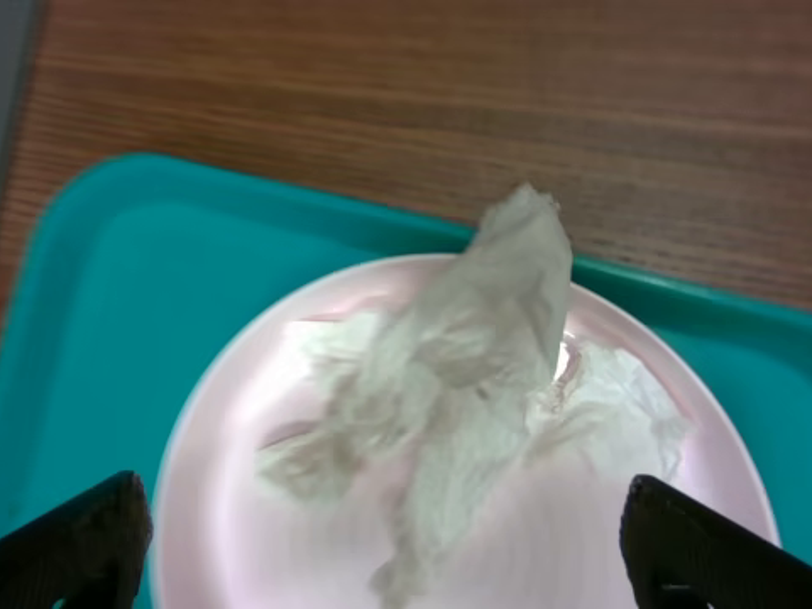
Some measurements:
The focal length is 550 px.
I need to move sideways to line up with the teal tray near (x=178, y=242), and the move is 8.1 cm left.
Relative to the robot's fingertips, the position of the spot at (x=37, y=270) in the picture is higher.
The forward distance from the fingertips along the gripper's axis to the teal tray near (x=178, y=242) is 13.4 cm.
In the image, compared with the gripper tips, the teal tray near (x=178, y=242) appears higher.
